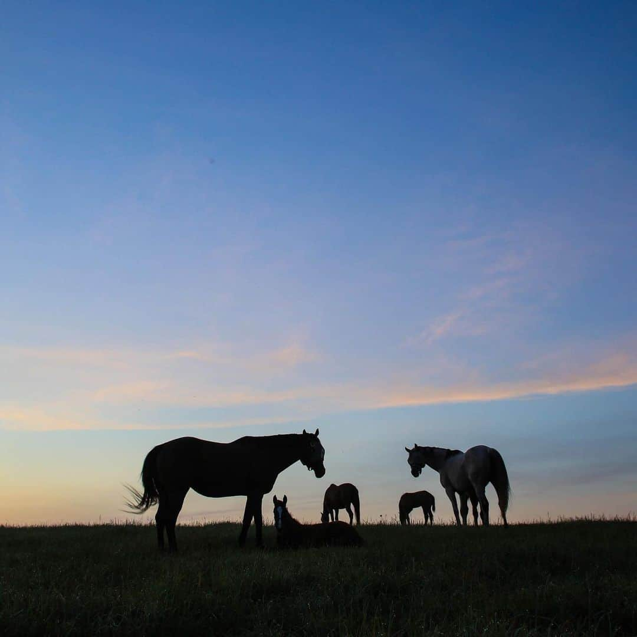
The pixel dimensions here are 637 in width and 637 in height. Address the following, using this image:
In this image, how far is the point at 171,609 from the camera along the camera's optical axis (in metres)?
7.33

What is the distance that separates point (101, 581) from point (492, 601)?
5654mm

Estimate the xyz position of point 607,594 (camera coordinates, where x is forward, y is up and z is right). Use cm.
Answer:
(814, -358, 374)

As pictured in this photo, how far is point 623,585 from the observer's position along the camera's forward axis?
8.77 meters

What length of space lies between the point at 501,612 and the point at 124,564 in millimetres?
6442

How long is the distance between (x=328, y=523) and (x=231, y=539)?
274 cm

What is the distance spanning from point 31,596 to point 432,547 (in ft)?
24.0

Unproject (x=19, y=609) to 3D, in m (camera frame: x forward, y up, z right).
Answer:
(7.33, -3.40, -3.49)

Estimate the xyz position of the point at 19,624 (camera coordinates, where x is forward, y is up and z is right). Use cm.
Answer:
(689, -336, -328)

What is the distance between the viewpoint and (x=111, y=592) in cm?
830

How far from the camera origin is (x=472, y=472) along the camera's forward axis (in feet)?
63.8

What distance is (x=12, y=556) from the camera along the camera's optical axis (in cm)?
1201

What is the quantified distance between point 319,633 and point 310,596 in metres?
1.33

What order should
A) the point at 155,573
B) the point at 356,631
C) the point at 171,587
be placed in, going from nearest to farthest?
the point at 356,631
the point at 171,587
the point at 155,573

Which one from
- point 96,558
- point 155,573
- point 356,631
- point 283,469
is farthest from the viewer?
point 283,469

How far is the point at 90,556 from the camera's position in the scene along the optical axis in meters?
11.7

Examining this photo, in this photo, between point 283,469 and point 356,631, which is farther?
point 283,469

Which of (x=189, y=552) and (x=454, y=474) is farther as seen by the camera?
(x=454, y=474)

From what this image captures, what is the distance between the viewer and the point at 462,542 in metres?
12.9

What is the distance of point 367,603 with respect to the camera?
7820 mm

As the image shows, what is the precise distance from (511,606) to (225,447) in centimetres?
837

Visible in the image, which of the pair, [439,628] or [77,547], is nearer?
[439,628]

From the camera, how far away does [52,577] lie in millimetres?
9406
